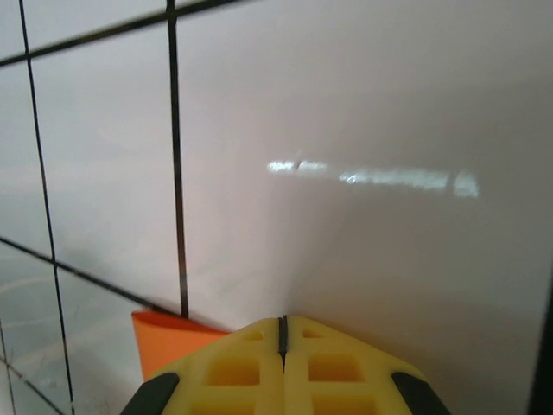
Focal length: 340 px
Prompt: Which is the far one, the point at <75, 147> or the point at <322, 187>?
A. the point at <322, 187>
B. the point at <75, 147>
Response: B. the point at <75, 147>

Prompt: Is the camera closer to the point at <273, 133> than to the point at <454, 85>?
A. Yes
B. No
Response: B. No

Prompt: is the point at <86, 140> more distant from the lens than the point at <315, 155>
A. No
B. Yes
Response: B. Yes

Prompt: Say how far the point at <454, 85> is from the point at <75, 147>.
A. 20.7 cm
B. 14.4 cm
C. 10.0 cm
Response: B. 14.4 cm

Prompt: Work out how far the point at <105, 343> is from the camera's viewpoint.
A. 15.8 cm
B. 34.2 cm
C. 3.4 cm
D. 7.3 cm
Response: A. 15.8 cm

